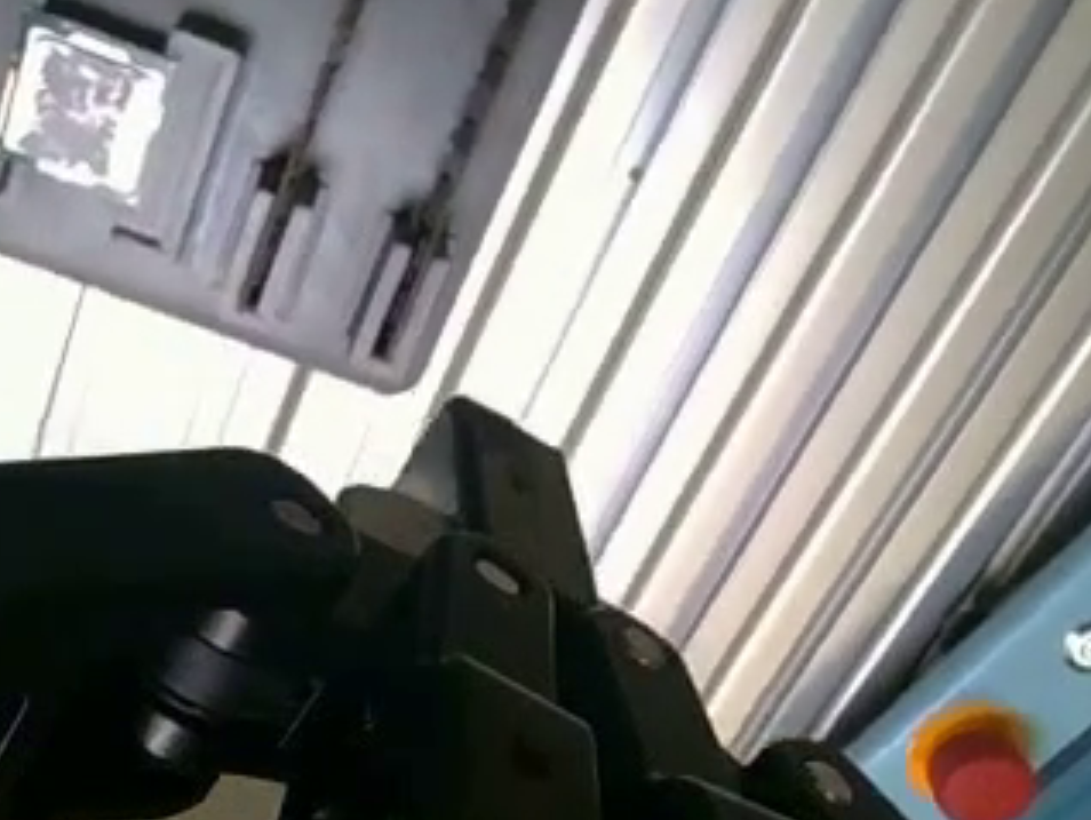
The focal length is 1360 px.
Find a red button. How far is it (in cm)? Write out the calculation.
Location: (982, 783)
Edges: (938, 800), (1024, 757)
Size in the image = sqrt((1024 - 938)^2 + (800 - 757)^2) = 96 px
True size ≈ 2.7 cm
Depth = focal length * true size / size in the image = 1360 * 2.7 / 96 = 38.3 cm
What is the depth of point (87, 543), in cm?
9.7
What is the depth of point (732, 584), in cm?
41.7
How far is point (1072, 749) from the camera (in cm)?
41.5
